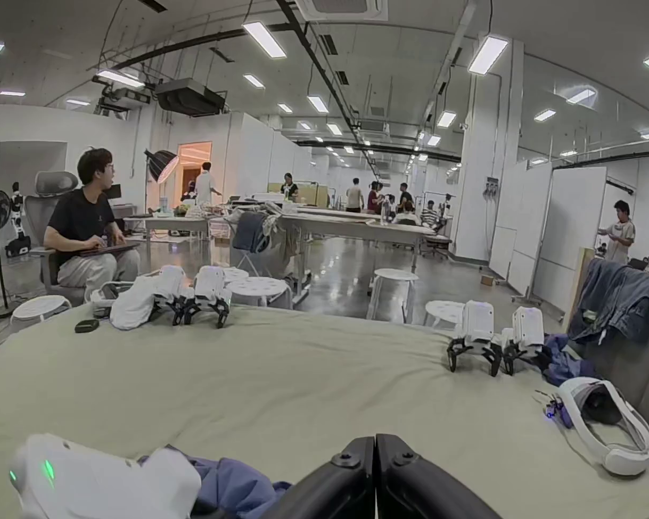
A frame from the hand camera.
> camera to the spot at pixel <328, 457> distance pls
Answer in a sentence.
It's 423 millimetres away.
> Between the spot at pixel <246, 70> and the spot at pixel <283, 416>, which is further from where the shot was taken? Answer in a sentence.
The farther one is the spot at pixel <246, 70>.
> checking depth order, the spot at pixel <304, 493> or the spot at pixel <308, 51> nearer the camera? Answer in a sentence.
The spot at pixel <304, 493> is closer to the camera.
